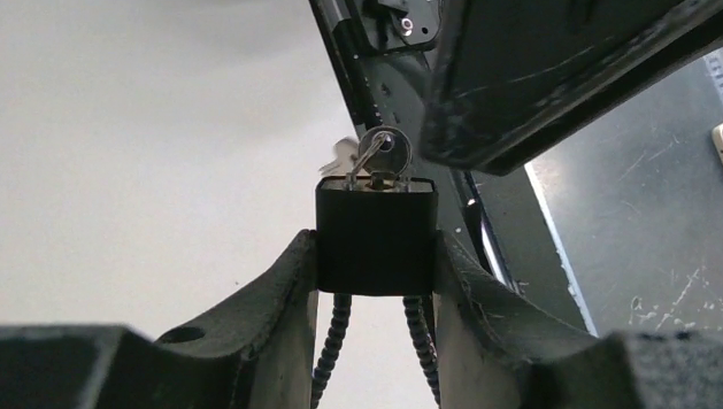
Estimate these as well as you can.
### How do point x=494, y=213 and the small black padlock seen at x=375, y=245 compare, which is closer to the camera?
small black padlock seen at x=375, y=245

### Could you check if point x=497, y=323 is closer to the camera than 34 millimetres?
No

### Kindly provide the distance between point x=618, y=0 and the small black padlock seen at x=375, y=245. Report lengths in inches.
3.2

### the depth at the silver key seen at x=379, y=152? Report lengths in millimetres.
135

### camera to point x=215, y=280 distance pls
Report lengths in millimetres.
315

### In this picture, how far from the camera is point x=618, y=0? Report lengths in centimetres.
7.8

